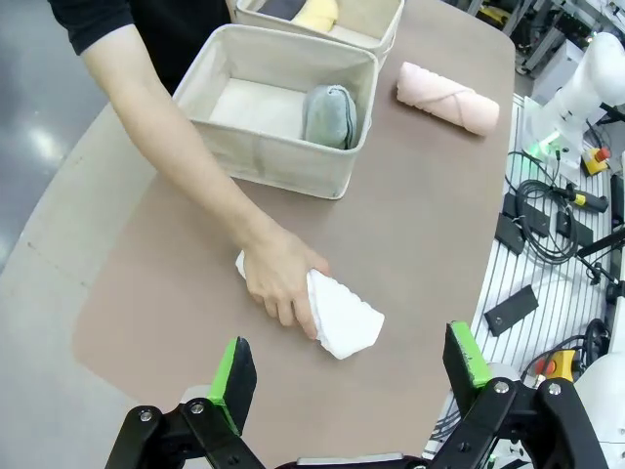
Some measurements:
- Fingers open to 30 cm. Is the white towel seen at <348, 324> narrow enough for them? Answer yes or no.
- yes
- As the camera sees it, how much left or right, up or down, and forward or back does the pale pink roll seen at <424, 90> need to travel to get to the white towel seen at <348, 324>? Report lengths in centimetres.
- left: 16.7 cm, down: 39.5 cm, back: 15.8 cm
